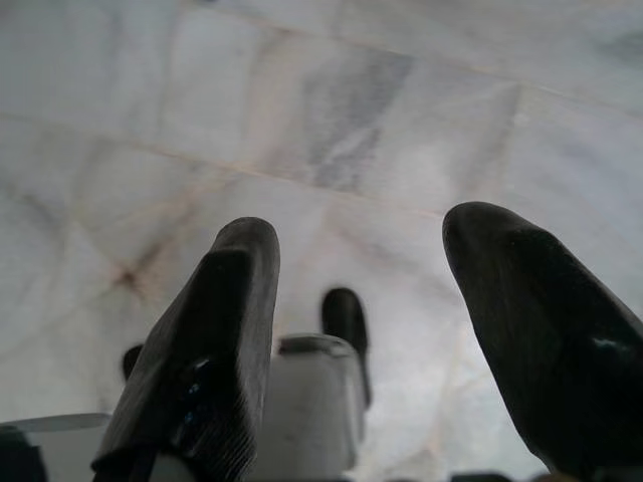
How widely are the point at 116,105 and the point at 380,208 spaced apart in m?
0.55

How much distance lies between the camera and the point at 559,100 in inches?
25.08

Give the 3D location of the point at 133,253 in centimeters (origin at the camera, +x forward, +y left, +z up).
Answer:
(67.1, 31.0, -3.0)

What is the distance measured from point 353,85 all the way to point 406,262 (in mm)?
298

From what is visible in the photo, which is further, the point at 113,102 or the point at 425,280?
the point at 113,102

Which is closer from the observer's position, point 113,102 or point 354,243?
point 354,243

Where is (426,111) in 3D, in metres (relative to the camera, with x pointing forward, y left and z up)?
(0.646, -0.171, 0.197)

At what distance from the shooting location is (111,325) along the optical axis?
0.66m

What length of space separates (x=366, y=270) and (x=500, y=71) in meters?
0.39

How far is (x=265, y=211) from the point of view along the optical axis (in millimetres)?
653

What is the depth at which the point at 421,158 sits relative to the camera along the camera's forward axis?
2.108 feet

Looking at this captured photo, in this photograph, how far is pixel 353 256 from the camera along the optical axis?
0.64 metres

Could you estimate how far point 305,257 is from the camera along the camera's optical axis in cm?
64.6

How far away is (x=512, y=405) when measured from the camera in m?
0.08

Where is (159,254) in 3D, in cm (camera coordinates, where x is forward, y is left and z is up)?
(66.4, 26.4, -3.2)

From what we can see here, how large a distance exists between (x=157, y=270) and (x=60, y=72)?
1.705ft

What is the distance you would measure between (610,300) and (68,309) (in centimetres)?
77.3

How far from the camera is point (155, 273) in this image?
0.66 m

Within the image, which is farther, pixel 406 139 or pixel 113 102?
pixel 113 102

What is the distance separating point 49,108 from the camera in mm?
837

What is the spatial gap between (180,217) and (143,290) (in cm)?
13.4
